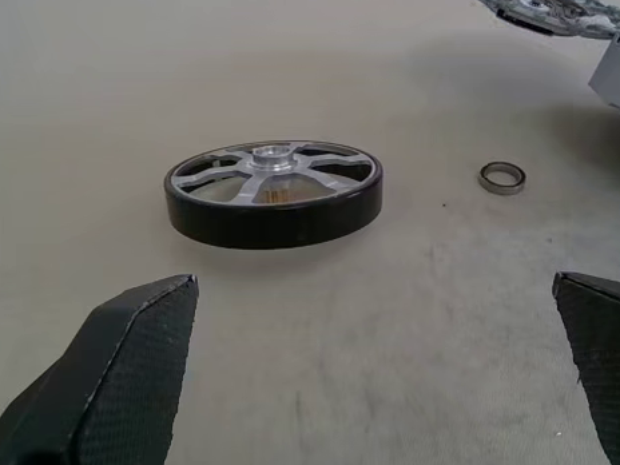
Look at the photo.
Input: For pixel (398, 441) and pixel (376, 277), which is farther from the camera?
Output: pixel (376, 277)
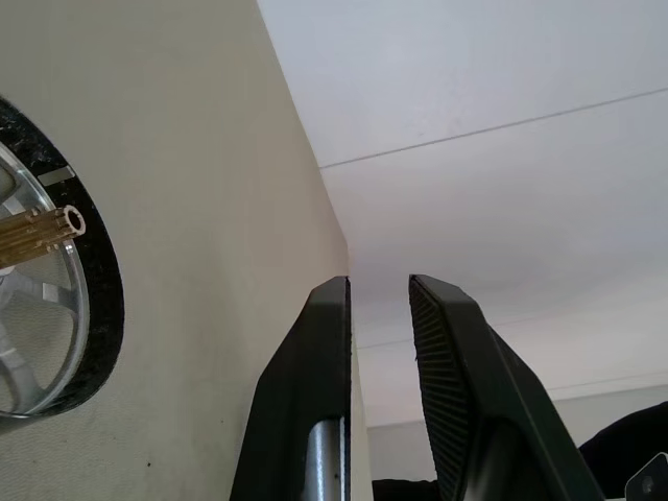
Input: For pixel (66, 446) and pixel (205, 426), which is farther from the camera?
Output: pixel (205, 426)
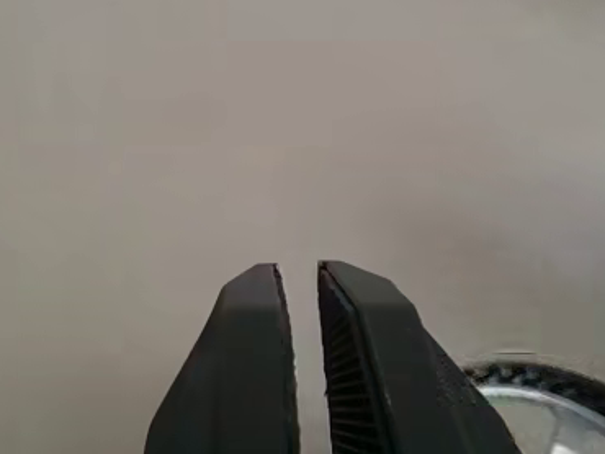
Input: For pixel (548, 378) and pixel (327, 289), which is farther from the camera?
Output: pixel (548, 378)
